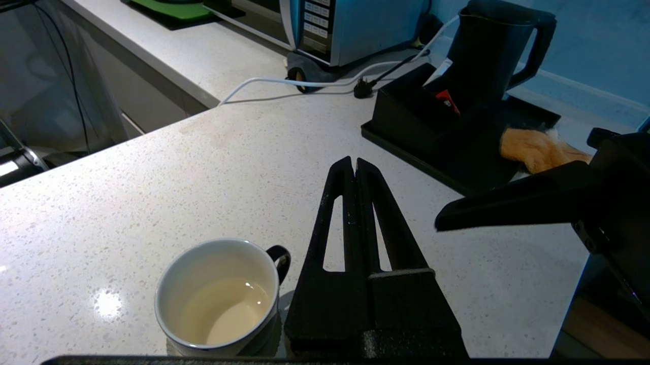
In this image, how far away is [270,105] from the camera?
2.026ft

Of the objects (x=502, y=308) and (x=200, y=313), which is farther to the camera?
(x=502, y=308)

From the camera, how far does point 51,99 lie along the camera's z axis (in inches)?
55.09

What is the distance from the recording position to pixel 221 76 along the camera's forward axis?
2.257 ft

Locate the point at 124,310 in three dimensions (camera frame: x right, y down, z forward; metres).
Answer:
(-0.200, 0.119, 0.323)

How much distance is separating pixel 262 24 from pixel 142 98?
0.468m

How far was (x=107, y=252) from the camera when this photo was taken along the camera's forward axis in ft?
1.202

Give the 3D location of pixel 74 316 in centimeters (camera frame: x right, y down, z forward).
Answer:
(-24.2, 12.2, 31.4)

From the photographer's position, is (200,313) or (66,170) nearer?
(200,313)

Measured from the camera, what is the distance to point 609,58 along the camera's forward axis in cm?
68.4

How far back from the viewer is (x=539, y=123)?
65.6 cm

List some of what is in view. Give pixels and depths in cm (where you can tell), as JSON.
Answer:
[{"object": "black box", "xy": [411, 112], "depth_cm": 49.4}, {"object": "orange cloth", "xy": [532, 150], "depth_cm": 53.8}, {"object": "kettle", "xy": [487, 46], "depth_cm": 55.9}, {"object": "white cord", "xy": [284, 81]}, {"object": "black tray", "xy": [456, 168], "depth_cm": 52.8}]

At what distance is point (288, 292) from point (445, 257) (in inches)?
7.75

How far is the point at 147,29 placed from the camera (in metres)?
0.839

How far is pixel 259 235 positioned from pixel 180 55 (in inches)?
22.04

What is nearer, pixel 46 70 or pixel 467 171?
pixel 467 171

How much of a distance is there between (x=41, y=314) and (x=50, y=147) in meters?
1.576

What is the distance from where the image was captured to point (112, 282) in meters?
0.342
